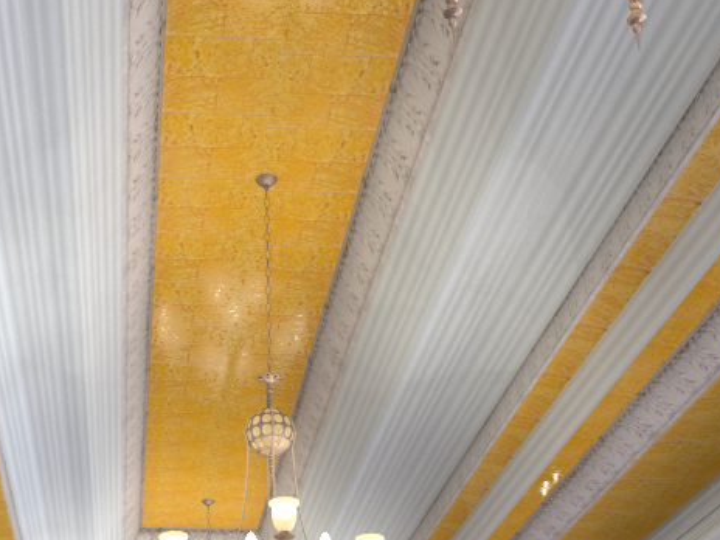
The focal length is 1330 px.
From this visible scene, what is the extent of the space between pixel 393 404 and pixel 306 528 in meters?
2.33

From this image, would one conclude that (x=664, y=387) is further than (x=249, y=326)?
No

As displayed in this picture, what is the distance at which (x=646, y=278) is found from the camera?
5342 millimetres

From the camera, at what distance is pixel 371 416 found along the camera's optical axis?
24.0 ft

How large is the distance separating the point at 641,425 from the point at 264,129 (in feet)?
6.58

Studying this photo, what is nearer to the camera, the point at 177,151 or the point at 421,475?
the point at 177,151

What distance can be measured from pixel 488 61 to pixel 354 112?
0.86 meters

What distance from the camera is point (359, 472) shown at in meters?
7.88

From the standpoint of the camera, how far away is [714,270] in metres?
4.94

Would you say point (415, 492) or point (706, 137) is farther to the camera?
point (415, 492)

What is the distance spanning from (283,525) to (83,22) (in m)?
1.82

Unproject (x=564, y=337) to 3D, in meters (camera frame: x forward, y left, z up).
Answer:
(5.79, -0.84, -0.28)

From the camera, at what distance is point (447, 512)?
755cm

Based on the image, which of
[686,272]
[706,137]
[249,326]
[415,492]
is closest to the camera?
[706,137]

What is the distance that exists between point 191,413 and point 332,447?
0.92 meters

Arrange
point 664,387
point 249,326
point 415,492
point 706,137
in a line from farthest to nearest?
point 415,492, point 249,326, point 664,387, point 706,137

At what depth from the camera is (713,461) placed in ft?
20.4

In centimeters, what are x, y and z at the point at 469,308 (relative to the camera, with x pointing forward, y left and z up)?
(623, -48, -17)

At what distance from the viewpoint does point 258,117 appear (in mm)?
5807

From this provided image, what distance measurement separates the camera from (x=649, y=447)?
6029 mm

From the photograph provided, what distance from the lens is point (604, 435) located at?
6.11 metres

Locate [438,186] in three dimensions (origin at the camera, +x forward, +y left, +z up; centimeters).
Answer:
(573, -30, 30)

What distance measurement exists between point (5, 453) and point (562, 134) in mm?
3389
